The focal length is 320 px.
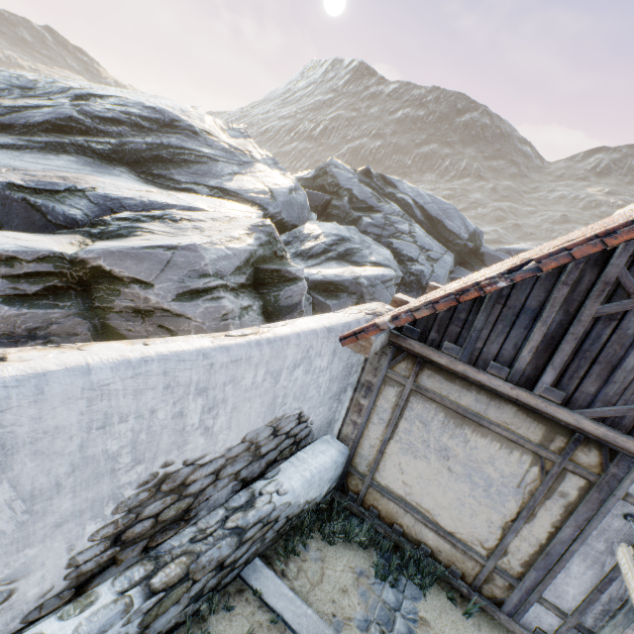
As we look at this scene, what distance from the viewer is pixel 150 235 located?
7.03 metres

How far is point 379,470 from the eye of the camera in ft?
15.5

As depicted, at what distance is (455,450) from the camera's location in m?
4.11

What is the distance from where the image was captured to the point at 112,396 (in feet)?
7.26

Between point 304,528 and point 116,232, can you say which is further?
point 116,232

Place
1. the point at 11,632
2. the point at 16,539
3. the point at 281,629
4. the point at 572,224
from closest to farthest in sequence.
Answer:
the point at 16,539, the point at 11,632, the point at 281,629, the point at 572,224

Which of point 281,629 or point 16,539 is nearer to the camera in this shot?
point 16,539

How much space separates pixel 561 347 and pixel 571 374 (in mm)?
302

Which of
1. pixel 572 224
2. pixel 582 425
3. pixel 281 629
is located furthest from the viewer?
pixel 572 224

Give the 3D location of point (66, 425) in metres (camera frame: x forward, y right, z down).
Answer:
(2.06, -1.63, 0.71)

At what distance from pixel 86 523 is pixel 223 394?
1.38m

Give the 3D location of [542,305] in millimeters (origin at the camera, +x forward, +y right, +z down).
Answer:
(3160, 2247, -114)

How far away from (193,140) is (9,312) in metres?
12.8

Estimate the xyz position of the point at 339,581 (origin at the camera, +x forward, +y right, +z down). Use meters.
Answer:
(4.07, 0.29, 3.40)

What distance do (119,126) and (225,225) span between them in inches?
375

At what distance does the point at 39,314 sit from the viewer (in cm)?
545

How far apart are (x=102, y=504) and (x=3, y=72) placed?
23.4 m

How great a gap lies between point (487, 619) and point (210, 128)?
20.4 m

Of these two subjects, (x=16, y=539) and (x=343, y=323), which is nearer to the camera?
(x=16, y=539)

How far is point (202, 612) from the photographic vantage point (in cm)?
340

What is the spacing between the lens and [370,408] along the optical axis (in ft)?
15.1

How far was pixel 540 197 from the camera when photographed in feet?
247

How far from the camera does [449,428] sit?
410 centimetres
